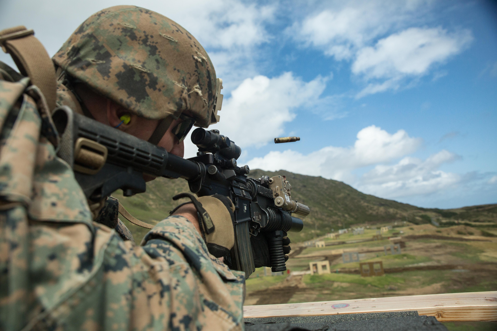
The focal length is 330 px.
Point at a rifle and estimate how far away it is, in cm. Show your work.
Position in the image: (201, 171)
Edges: (52, 118), (302, 225)
Apparent size = sqrt((302 - 52)**2 + (225 - 118)**2) = 272 px
Physical size ~ 56.0 cm
Distance = focal length * physical size / apparent size = 330 * 56.0 / 272 = 67.9 cm
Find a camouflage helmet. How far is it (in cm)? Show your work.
Position in the image: (143, 65)
Edges: (72, 35), (219, 100)
Apparent size = sqrt((219 - 72)**2 + (100 - 35)**2) = 161 px
Physical size ~ 25.9 cm
Distance = focal length * physical size / apparent size = 330 * 25.9 / 161 = 53.1 cm
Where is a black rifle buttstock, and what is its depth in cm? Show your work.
Position in the image: (113, 157)
Edges: (61, 139), (197, 177)
Apparent size = sqrt((197 - 61)**2 + (177 - 139)**2) = 141 px
Physical size ~ 18.7 cm
Distance = focal length * physical size / apparent size = 330 * 18.7 / 141 = 43.8 cm
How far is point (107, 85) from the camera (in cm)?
49.3
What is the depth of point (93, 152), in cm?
40.2
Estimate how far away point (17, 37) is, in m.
0.406
